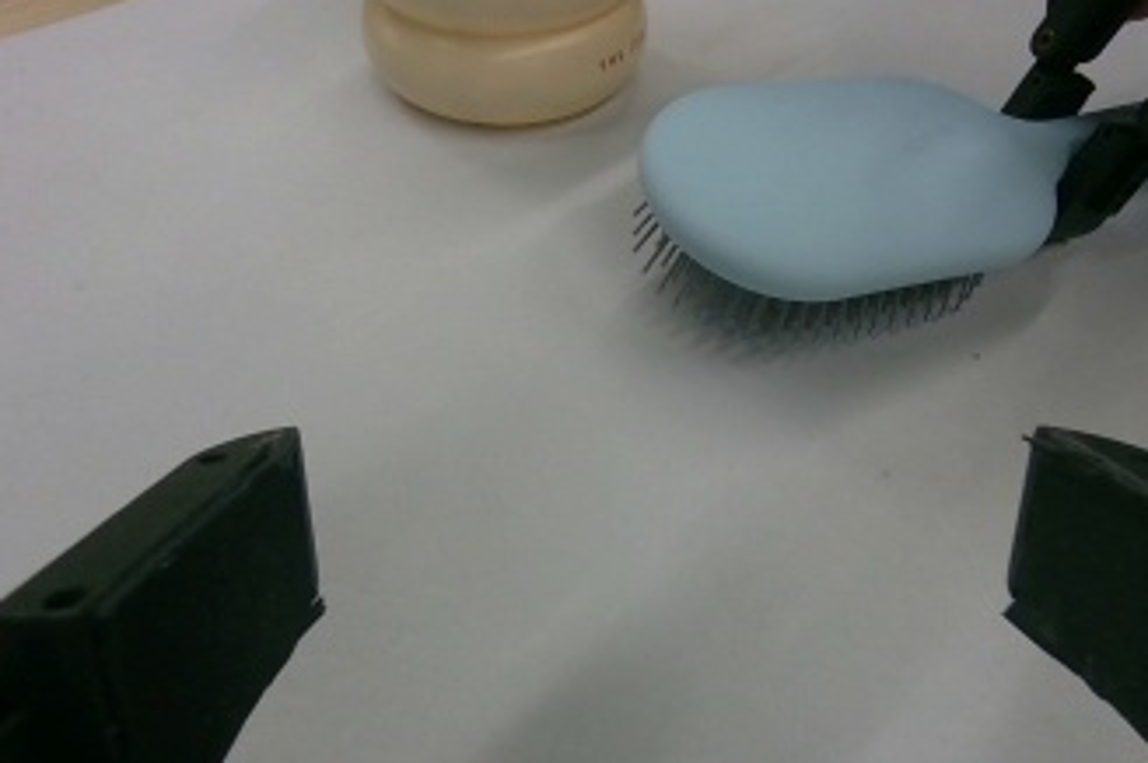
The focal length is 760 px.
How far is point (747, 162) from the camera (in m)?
0.193
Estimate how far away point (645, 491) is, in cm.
18.0
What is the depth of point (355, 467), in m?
0.180
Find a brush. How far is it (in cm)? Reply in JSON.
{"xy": [845, 194], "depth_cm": 18.9}
